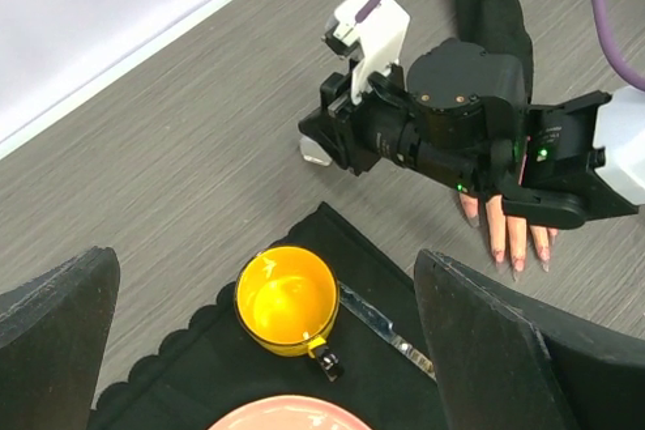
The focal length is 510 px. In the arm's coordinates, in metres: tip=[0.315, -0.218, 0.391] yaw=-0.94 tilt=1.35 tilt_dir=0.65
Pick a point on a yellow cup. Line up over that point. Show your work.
Yellow cup: at (286, 298)
Where the gripper would land: (305, 395)
Error right in the image ≈ -0.016 m
Error up in the image ≈ 0.091 m
Image right, in the arm's axes = (cos(yaw), sin(yaw)) = (cos(-0.94), sin(-0.94)) = (0.590, -0.808)
Image up, in the arm's axes = (-sin(yaw), cos(yaw)) = (0.808, 0.590)
Move = error right × image right + error up × image up = -0.016 × (0.590, -0.808) + 0.091 × (0.808, 0.590) = (0.064, 0.067) m
New position = tip + move = (0.315, -0.218) + (0.064, 0.067) = (0.379, -0.151) m
Length of the move = √(0.064² + 0.067²) = 0.093 m
Lined up to begin with (within 0.02 m)? 0.093 ≥ 0.02, so no
